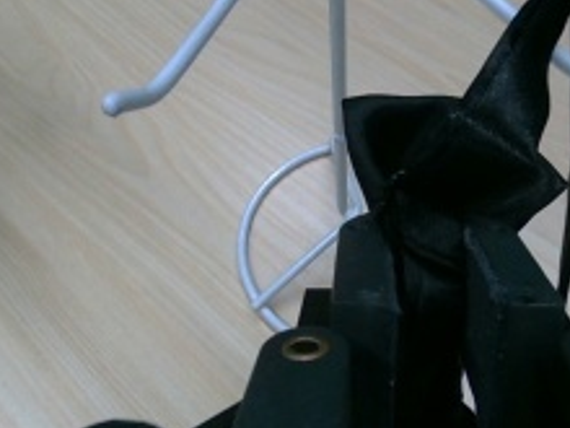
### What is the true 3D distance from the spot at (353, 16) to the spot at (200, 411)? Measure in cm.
28.9 cm.

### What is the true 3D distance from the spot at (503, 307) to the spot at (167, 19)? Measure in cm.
40.6 cm.

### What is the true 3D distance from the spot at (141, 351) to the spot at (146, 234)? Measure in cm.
6.9 cm.

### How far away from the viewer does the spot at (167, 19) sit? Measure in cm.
42.9 cm.

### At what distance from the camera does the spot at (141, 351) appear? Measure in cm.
30.1 cm.

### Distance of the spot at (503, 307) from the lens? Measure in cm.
7.0 cm.

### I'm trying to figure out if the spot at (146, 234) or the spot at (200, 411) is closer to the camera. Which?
The spot at (200, 411).

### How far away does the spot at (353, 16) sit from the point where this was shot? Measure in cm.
41.3 cm.

